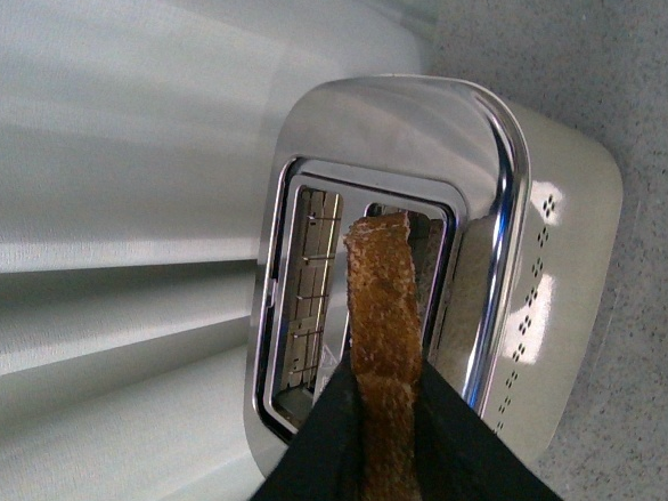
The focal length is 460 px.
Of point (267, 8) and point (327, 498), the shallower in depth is point (327, 498).
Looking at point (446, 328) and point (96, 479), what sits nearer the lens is point (446, 328).
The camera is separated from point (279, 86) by 343 mm.
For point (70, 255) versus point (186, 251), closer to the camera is point (70, 255).
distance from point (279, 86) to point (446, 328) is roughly 236 mm
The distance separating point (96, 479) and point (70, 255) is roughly 147 mm.
